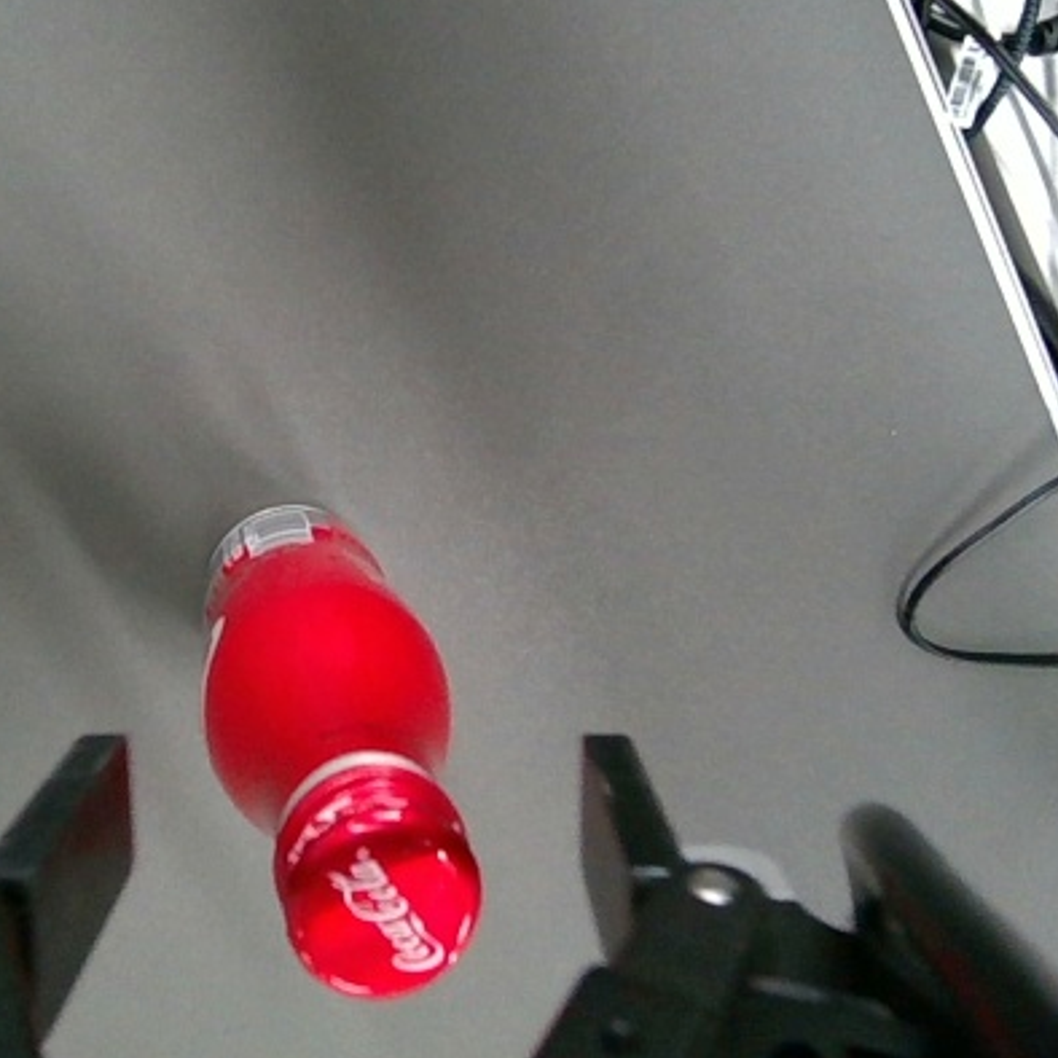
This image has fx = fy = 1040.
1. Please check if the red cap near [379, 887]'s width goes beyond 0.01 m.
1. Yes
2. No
1. Yes
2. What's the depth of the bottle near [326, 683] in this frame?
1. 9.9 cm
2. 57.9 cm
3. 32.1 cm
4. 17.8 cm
4. 17.8 cm
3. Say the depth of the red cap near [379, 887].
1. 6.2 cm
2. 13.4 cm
2. 13.4 cm
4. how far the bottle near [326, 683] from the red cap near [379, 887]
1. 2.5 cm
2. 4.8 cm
2. 4.8 cm
